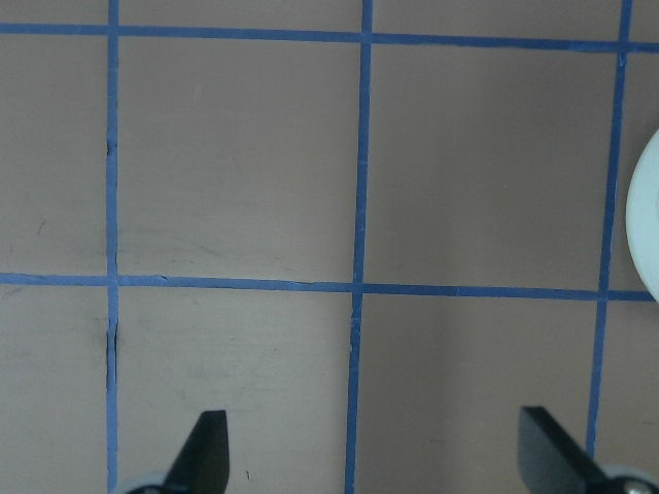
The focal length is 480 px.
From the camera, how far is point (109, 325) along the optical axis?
472 mm

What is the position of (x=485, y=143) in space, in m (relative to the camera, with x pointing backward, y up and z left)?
(-0.457, 0.099, -0.145)

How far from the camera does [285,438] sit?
1.572 feet

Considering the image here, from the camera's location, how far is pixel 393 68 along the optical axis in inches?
17.81

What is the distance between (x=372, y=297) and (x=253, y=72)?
245 millimetres

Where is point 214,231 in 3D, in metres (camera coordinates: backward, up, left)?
(-0.464, 0.015, 0.116)

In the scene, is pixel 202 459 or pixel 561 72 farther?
pixel 561 72

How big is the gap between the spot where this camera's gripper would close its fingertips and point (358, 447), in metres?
0.350

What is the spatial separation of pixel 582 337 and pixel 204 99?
1.427ft

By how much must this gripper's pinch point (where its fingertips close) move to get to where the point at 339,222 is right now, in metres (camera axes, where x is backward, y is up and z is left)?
(-0.303, 0.081, 0.007)

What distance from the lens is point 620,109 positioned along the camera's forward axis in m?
0.453

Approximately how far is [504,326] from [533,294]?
0.043 m

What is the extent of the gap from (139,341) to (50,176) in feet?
0.597

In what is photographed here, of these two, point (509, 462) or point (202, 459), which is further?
point (509, 462)

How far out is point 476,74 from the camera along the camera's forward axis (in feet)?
1.483

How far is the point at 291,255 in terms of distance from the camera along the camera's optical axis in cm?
46.6

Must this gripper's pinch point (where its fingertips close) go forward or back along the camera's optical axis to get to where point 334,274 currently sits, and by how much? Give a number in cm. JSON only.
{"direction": "forward", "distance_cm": 30.6}

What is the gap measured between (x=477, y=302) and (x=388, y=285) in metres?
0.088

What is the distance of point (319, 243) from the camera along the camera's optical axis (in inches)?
18.29

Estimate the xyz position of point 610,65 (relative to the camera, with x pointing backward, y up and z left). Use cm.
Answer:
(-45.0, 17.2, -26.2)

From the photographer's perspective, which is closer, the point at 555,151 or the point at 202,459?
the point at 202,459

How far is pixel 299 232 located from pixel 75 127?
0.238 meters

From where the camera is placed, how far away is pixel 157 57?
45.3 cm

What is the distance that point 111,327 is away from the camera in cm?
47.2

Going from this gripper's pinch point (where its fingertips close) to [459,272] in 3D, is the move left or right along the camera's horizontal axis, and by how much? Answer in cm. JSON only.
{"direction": "right", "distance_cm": 11.1}
